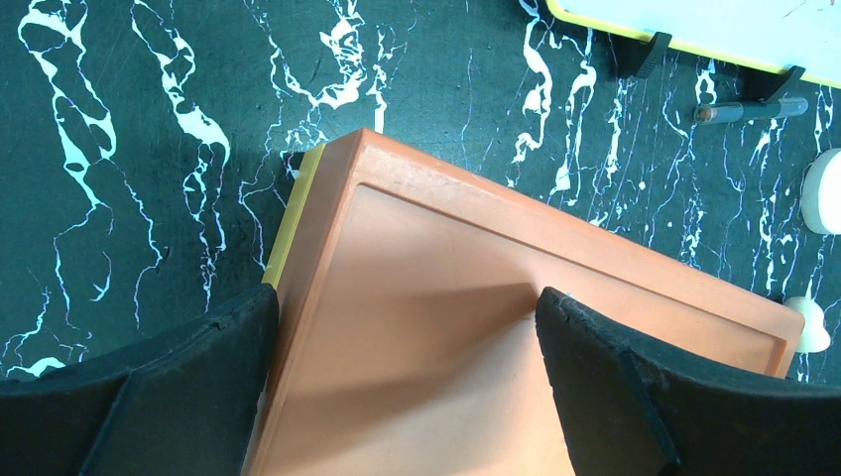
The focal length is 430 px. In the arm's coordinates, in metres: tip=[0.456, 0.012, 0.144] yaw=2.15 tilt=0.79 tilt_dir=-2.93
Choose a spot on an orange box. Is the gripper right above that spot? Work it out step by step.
Orange box: pixel (446, 258)
Going straight down, the gripper lands at: (406, 293)
Gap right in the image ~ 0.008 m
Gap up in the image ~ 0.014 m
Image right, in the arm's axes = (cos(yaw), sin(yaw)) = (cos(2.15), sin(2.15)) = (-0.547, 0.837)
Image up, in the arm's axes = (-sin(yaw), cos(yaw)) = (-0.837, -0.547)
Move = gap right * image right + gap up * image up = 0.008 * (-0.547, 0.837) + 0.014 * (-0.837, -0.547) = (-0.016, -0.001) m
New position = tip + move = (0.456, 0.012) + (-0.016, -0.001) = (0.440, 0.011) m
Distance to move = sqrt((-0.016)**2 + (-0.001)**2) = 0.016 m
Lined up (within 0.02 m)? 0.016 < 0.02, so yes
